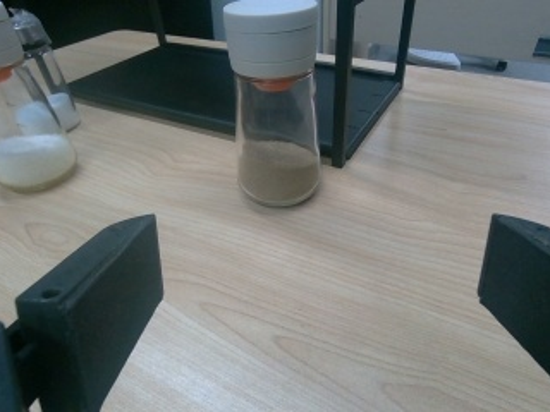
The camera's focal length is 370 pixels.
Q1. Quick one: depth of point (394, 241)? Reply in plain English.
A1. In camera coordinates, point (394, 241) has a depth of 26.4 cm.

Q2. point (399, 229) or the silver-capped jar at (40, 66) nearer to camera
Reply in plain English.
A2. From the camera's viewpoint, the closer of point (399, 229) and the silver-capped jar at (40, 66) is point (399, 229).

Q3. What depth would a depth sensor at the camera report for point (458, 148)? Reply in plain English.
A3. The distance between the lens and point (458, 148) is 35.8 cm.

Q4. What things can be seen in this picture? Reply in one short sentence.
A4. There are shaker jars, a black metal rack, a light wooden table and two black gripper fingers.

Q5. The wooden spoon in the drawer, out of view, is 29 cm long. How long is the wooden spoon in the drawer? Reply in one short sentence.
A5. The wooden spoon is 29 cm long.

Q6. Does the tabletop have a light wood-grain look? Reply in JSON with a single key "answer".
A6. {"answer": "yes"}

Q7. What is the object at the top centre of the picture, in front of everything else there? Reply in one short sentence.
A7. It is a clear shaker jar with a white lid, partly filled with a brownish powder.

